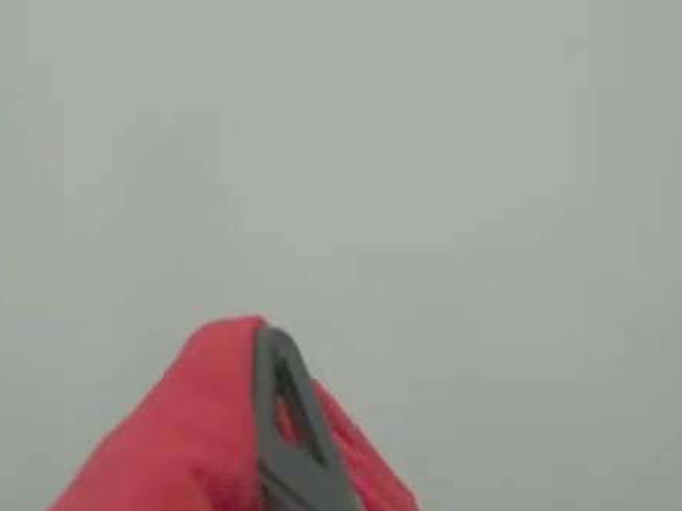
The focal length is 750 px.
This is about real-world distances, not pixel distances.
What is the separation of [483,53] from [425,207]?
0.123 meters

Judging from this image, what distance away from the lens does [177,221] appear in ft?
2.158

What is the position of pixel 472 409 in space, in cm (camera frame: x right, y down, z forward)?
(11.0, 13.5, 65.0)

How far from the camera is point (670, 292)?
59.4 centimetres

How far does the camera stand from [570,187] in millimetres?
589

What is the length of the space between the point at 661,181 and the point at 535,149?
9.3cm

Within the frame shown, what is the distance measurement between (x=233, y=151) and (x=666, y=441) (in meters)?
0.431

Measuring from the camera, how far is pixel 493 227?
607 millimetres

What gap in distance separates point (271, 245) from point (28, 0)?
0.990 feet

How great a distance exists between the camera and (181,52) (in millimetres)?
619

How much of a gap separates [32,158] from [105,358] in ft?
0.670

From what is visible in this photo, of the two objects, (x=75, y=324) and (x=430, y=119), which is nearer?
(x=430, y=119)

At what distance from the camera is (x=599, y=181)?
0.583 meters

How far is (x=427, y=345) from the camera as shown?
643 millimetres

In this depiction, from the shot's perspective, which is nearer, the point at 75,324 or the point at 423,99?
the point at 423,99

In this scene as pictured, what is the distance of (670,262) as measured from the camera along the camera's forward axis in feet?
1.932

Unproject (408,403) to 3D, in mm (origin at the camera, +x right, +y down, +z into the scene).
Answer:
(57, 132, 660)

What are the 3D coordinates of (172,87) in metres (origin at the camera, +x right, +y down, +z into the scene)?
(-0.146, -0.143, 0.628)

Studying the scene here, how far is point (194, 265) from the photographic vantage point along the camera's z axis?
666 mm

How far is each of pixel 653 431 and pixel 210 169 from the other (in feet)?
1.404
